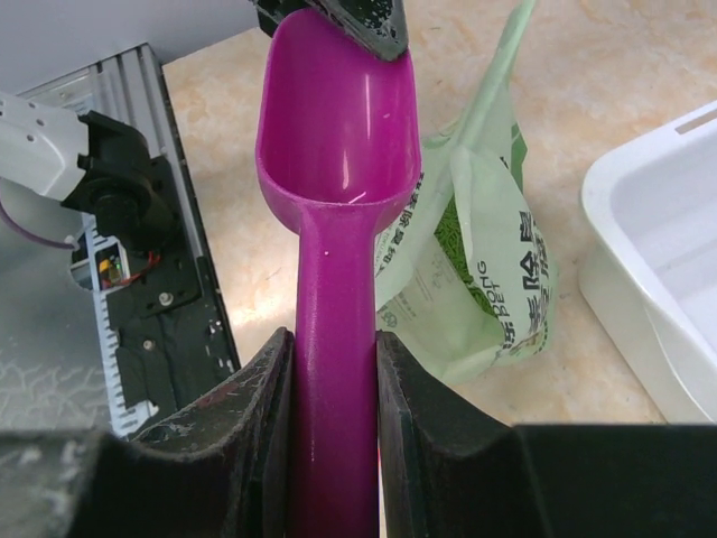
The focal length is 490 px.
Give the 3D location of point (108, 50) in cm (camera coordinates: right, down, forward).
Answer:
(-35.1, -30.5, 67.0)

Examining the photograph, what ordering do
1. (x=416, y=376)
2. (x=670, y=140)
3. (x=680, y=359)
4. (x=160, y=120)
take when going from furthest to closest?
(x=160, y=120) → (x=670, y=140) → (x=680, y=359) → (x=416, y=376)

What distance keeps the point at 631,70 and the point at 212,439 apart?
62.6 centimetres

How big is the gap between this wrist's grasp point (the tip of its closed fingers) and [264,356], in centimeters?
3.7

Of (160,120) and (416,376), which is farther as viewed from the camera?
(160,120)

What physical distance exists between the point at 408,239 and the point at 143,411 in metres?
0.33

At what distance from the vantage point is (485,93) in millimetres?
277

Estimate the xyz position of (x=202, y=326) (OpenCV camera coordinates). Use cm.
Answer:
(-16.0, 5.9, 49.4)

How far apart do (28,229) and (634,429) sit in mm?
685

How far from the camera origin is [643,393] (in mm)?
411

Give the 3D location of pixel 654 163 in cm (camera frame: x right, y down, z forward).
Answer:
(20.5, -7.3, 33.4)

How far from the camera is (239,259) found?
0.52 meters

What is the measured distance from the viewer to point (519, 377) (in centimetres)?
43.1

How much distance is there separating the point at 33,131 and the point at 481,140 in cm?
33.6

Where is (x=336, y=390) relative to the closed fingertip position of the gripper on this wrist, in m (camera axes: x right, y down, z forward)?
(0.000, 0.009, -0.025)

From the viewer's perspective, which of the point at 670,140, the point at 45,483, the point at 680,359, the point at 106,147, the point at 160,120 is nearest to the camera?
the point at 45,483

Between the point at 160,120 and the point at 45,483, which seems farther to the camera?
the point at 160,120

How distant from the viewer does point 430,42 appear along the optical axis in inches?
23.68

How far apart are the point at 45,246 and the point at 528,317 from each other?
0.55m

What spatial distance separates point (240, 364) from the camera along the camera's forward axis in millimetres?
476

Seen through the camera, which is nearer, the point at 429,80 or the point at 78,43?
the point at 429,80

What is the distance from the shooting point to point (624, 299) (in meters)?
0.36

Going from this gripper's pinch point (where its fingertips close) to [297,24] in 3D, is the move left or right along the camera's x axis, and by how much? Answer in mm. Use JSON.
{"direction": "left", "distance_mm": 20}

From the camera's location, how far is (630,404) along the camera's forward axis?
40.9cm

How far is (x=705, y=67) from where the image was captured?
0.53 m

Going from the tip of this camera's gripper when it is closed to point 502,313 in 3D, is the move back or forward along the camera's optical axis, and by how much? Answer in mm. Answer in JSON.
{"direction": "forward", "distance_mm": 113}

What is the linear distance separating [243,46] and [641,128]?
1.633ft
